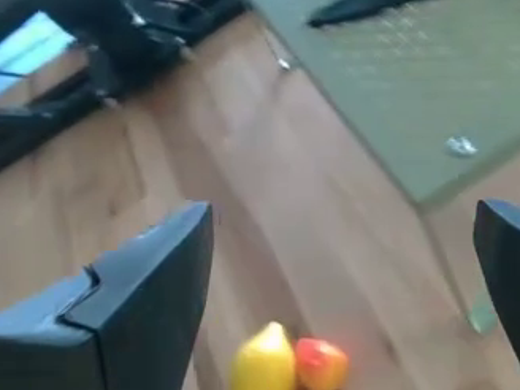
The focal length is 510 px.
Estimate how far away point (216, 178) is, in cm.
47.1
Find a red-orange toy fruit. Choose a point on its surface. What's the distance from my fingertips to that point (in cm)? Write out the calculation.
Where the fingertips would meet: pixel (354, 216), depth ≈ 10.9 cm
Red-orange toy fruit: pixel (321, 359), depth ≈ 30.7 cm
Forward = object depth - fingertip depth = 30.7 - 10.9 = 19.8 cm
Right of the fingertips ≈ -0.1 cm
Down from the fingertips ≈ 12.0 cm
Total distance = √(forward² + right² + down²) = √(19.8² + (-0.1)² + 12.0²) = 23.2 cm
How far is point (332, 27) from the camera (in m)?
0.292
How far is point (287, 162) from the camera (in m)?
0.449
